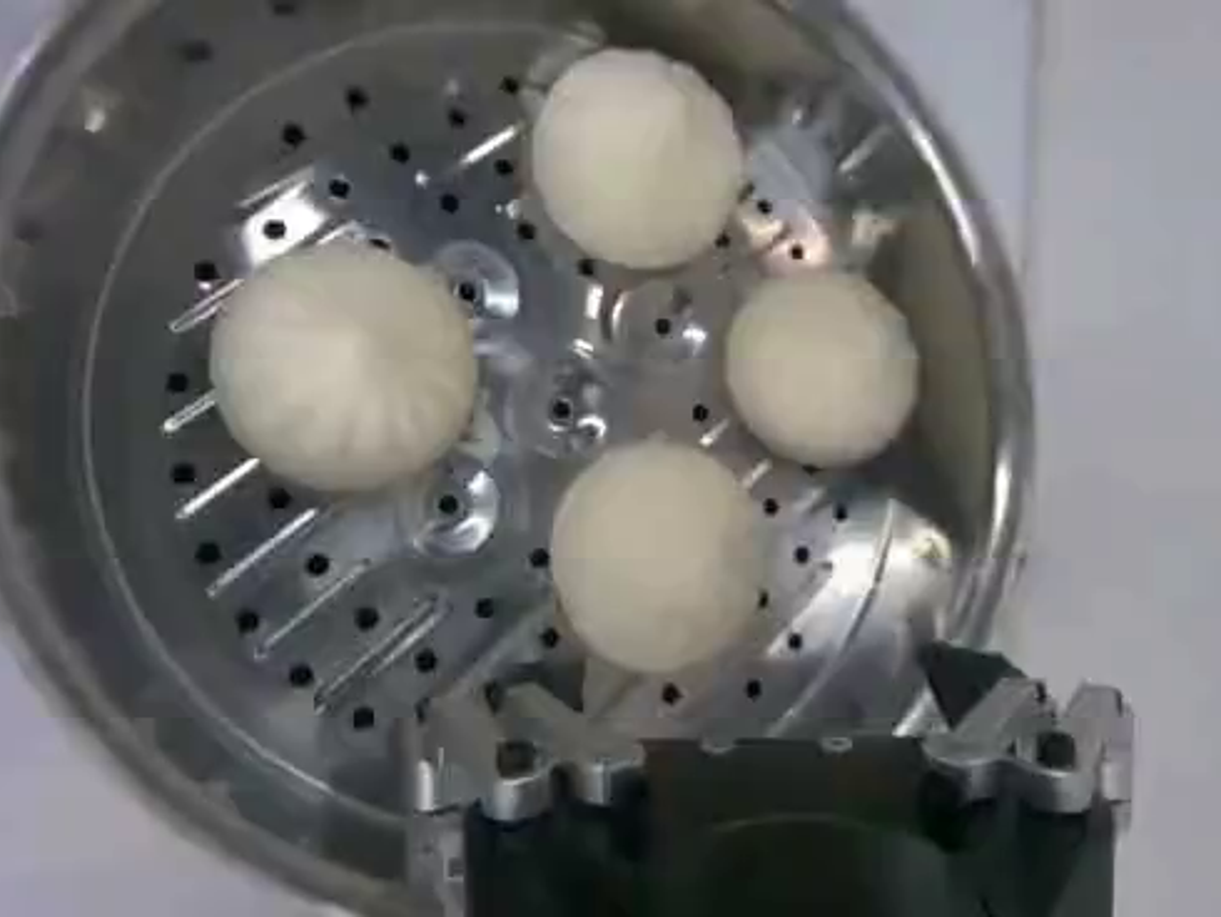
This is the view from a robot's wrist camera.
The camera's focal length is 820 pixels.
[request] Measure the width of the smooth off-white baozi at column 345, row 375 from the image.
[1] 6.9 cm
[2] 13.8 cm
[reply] [1]
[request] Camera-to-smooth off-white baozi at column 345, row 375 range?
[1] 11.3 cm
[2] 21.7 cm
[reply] [2]
